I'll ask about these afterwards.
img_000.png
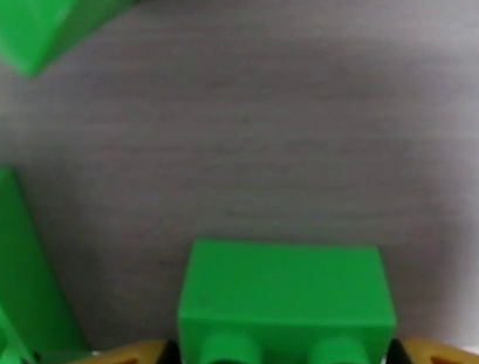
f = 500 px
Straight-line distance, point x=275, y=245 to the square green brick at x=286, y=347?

About 1.9 centimetres

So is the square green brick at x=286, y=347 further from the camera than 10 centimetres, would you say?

Nope

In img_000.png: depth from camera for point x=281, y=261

About 7.8 centimetres

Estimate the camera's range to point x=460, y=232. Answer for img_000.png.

About 8.0 centimetres

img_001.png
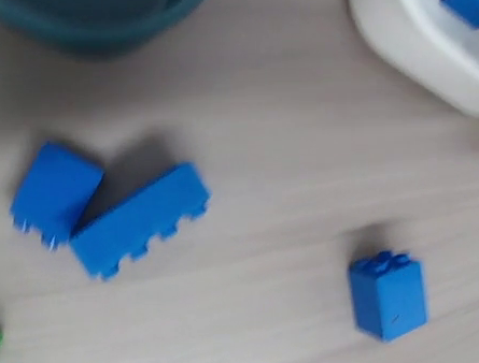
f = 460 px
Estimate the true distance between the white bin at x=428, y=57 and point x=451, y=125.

About 8.3 centimetres

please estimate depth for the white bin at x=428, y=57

About 21.9 centimetres

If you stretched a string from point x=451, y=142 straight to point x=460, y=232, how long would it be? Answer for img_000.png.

About 1.8 centimetres

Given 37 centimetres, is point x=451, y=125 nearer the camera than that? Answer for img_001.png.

Yep

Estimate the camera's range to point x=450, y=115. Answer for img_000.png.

About 6.9 centimetres

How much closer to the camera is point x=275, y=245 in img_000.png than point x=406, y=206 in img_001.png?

18.5 centimetres

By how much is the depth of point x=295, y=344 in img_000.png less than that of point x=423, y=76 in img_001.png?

18.0 centimetres

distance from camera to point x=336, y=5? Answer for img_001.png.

About 25.6 centimetres

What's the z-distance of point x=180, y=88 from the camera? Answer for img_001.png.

About 22.5 centimetres

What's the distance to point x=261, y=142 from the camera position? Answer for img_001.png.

About 23.8 centimetres

